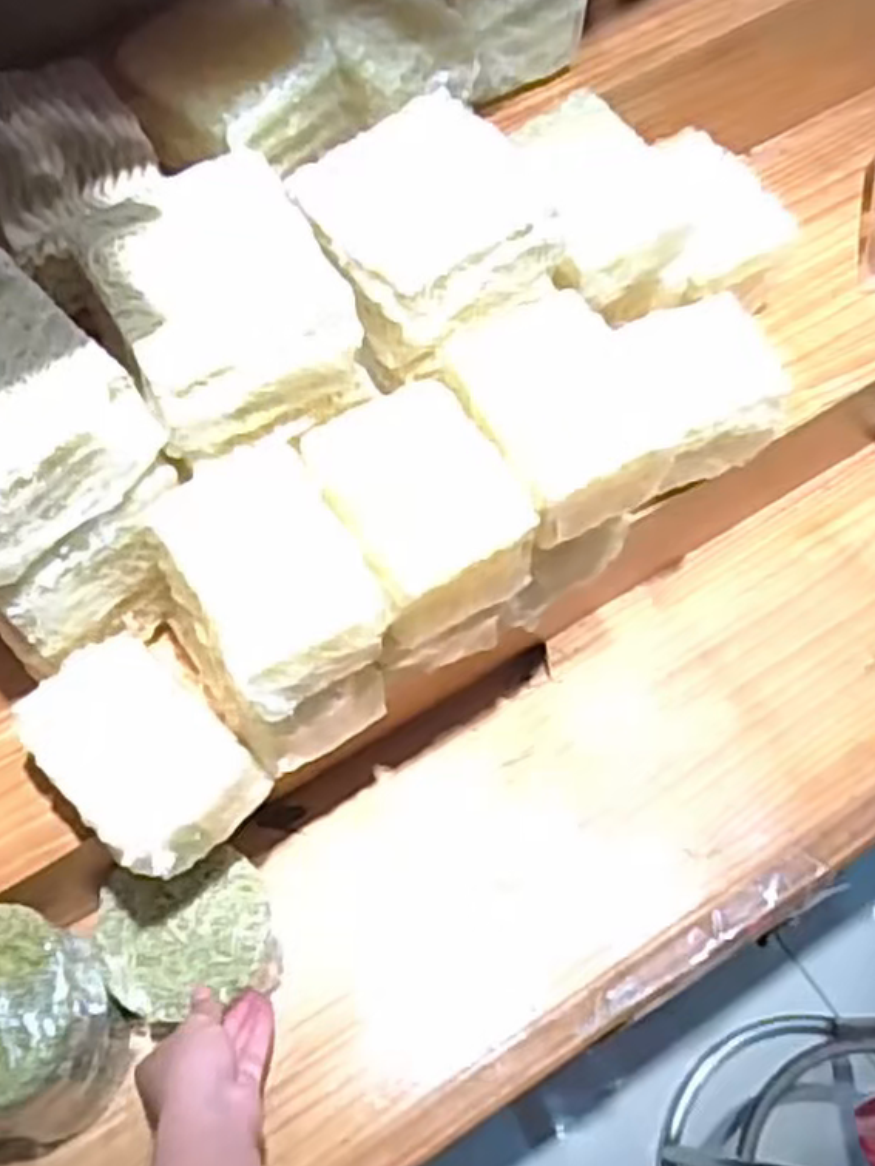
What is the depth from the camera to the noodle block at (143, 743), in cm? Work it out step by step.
Edge pixels: (67, 659), (210, 851)
True span across the line of sight ≈ 13.7 cm
Apparent span = √((210 − 67)² + (851 − 659)²) = 239 px
Focal length ≈ 1040 px
Distance from the camera = focal length × true span / apparent span = 1040 × 13.7 / 239 = 59.6 cm
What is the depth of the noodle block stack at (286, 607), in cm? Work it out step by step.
Edge pixels: (197, 467), (349, 740)
True span across the line of sight ≈ 17.7 cm
Apparent span = √((349 − 197)² + (740 − 467)²) = 312 px
Distance from the camera = focal length × true span / apparent span = 1040 × 17.7 / 312 = 59.0 cm
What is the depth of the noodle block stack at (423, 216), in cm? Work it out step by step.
Edge pixels: (370, 128), (483, 313)
True span across the line of sight ≈ 12.2 cm
Apparent span = √((483 − 370)² + (313 − 128)²) = 217 px
Distance from the camera = focal length × true span / apparent span = 1040 × 12.2 / 217 = 58.5 cm
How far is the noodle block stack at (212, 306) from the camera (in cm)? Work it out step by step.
Edge pixels: (168, 177), (285, 427)
True span across the line of sight ≈ 14.9 cm
Apparent span = √((285 − 168)² + (427 − 177)²) = 276 px
Distance from the camera = focal length × true span / apparent span = 1040 × 14.9 / 276 = 56.1 cm
